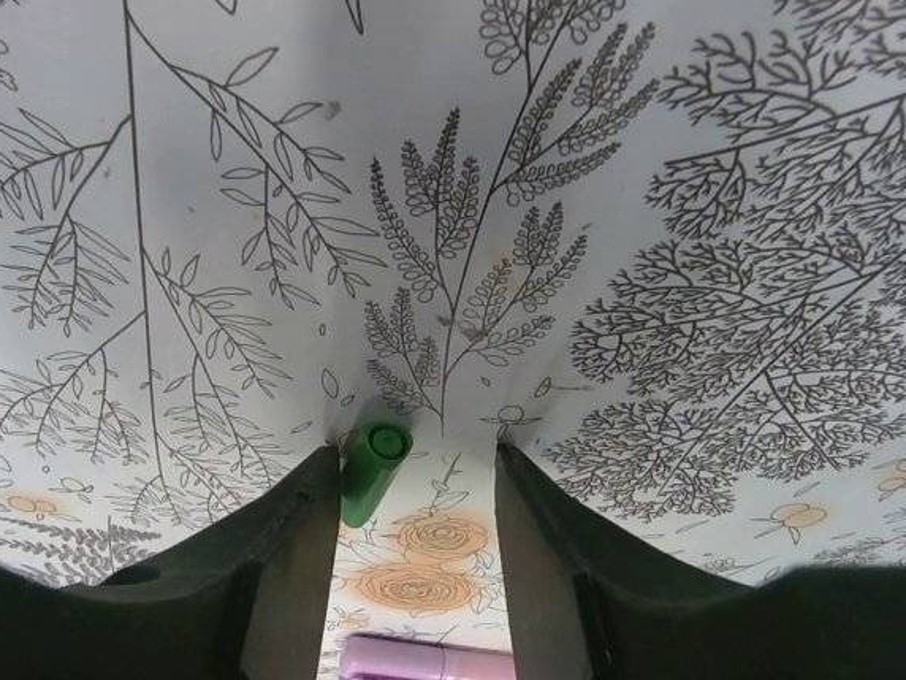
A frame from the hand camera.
Is the green cap within a radius of 3 cm around the gripper fingertips?
A) Yes
B) No
Answer:
A)
